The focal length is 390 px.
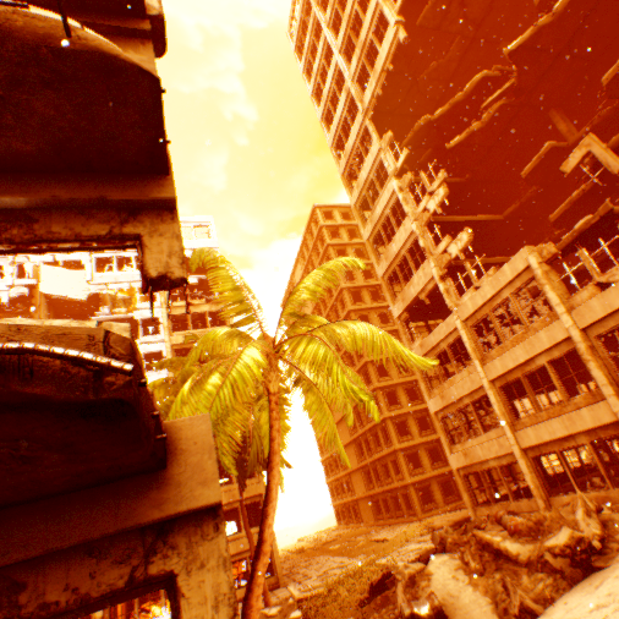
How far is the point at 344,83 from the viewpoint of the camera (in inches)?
1170

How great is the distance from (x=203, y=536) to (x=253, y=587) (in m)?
5.24

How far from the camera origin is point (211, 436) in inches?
123

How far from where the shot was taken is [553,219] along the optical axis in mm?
18589

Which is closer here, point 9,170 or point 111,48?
point 111,48

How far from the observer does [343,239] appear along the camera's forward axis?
48.1m

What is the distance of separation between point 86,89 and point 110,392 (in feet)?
10.0

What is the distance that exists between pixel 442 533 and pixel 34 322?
18384 mm

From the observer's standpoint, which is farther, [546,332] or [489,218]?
[489,218]

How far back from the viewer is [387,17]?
21357mm

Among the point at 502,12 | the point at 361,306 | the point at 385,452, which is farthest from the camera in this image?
the point at 361,306

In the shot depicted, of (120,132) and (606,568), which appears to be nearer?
(120,132)

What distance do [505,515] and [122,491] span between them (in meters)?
16.1

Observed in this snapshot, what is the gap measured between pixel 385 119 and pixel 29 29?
26.1 meters

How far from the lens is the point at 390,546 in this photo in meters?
24.8

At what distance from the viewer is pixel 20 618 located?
2488 mm

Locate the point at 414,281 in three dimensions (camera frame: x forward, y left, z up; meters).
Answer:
(21.69, -5.97, 1.51)

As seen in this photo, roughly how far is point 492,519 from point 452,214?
1878 centimetres

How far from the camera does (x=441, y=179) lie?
1871cm

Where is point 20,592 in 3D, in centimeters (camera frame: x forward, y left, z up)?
(255, 181, -180)

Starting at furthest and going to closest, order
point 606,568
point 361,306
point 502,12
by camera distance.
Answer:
point 361,306 → point 502,12 → point 606,568

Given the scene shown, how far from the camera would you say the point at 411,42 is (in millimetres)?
24964

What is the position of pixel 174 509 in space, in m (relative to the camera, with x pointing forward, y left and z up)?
(2.81, 0.95, -1.43)
